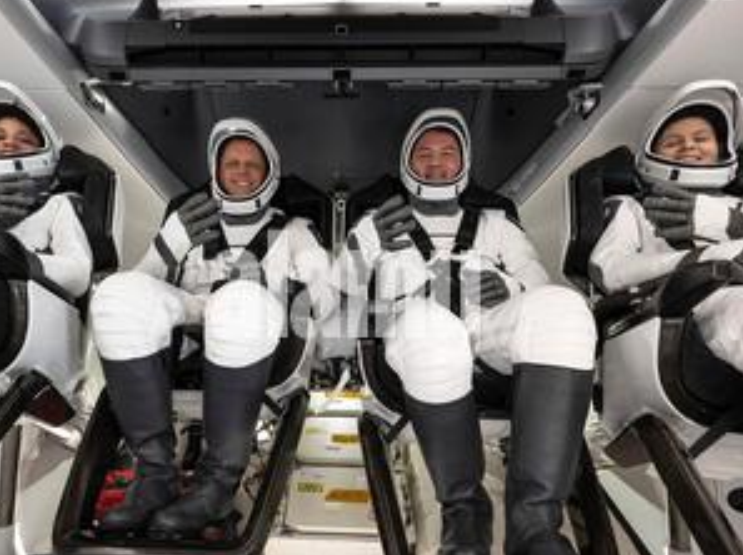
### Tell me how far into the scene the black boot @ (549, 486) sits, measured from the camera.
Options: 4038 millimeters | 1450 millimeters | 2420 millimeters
1450 millimeters

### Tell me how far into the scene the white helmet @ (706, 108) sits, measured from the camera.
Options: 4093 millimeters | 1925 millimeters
1925 millimeters

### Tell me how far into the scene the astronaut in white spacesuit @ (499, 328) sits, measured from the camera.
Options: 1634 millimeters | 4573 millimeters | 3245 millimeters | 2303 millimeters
1634 millimeters

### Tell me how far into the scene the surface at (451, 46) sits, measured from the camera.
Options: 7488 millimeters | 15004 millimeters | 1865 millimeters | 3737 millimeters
1865 millimeters

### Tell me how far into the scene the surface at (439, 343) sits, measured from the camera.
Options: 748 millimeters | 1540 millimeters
1540 millimeters

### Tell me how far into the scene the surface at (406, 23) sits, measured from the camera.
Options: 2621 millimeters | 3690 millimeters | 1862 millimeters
1862 millimeters

